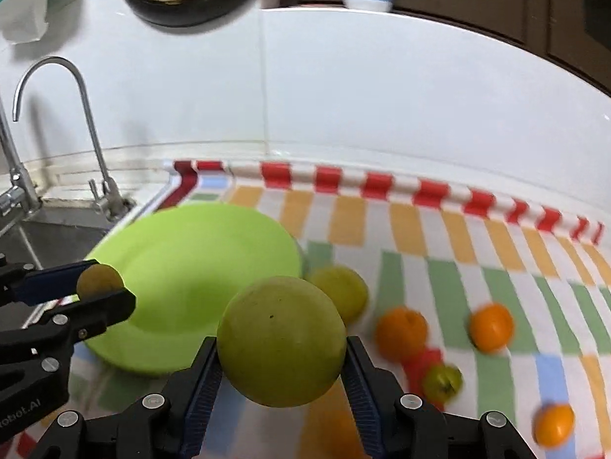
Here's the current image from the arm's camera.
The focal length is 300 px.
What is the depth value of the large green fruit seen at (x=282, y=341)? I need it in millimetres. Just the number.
93
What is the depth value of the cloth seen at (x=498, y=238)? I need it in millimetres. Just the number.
321
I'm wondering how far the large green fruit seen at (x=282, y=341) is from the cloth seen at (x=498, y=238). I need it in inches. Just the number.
14
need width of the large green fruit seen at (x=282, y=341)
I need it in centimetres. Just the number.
5
